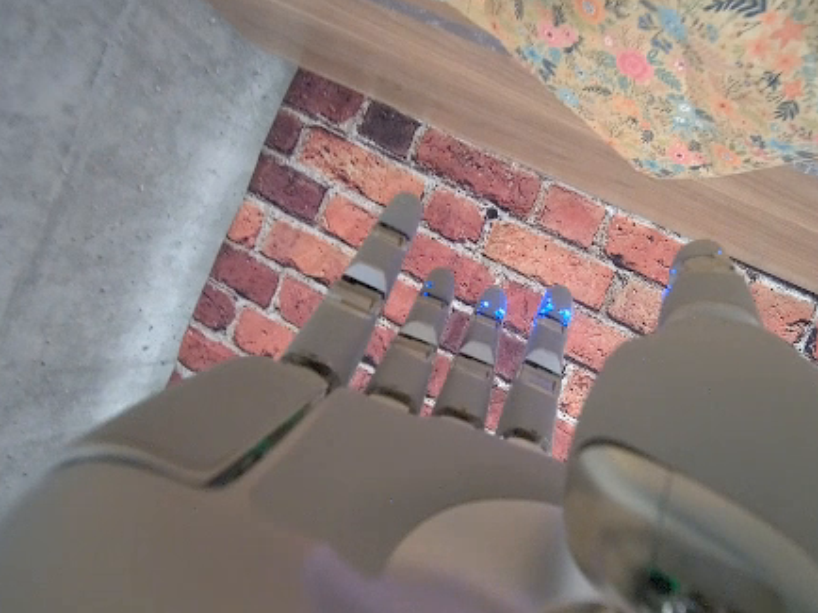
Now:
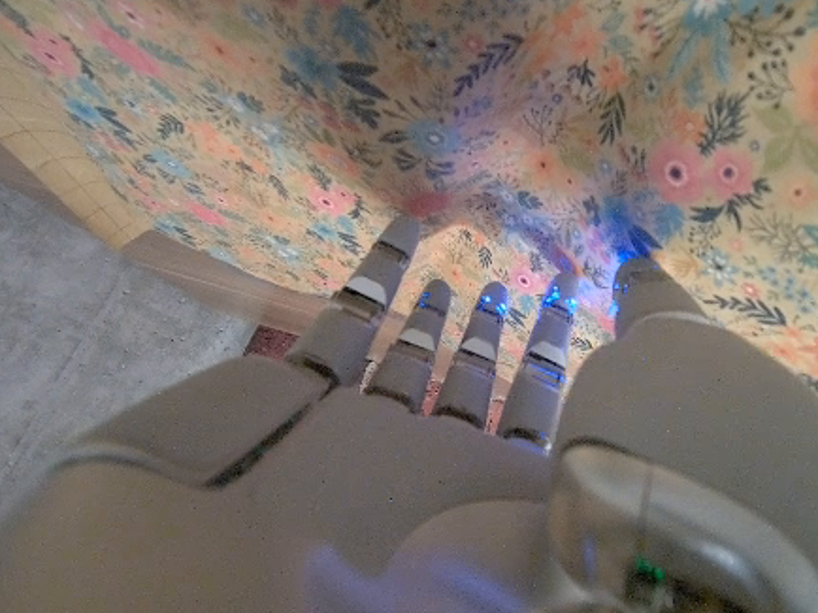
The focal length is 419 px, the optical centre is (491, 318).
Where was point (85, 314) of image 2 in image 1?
[105, 8]
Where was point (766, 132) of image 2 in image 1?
out of view
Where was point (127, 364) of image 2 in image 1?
[162, 89]
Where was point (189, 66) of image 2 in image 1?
out of view
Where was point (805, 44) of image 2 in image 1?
out of view
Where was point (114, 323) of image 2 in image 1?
[139, 30]
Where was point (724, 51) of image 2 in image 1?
out of view
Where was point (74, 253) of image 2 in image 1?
out of view
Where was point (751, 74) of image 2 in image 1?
out of view
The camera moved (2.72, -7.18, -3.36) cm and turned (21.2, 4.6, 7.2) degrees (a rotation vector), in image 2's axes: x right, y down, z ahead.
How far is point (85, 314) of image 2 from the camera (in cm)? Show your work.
Same point in image 1: (105, 8)
Lens distortion: small, but non-square pixels can throw off triangulation
Depth by eye ≈ 53.0 cm
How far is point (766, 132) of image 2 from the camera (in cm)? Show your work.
Same point in image 1: out of view, so can't triangulate
Depth by eye ≈ 9.0 cm
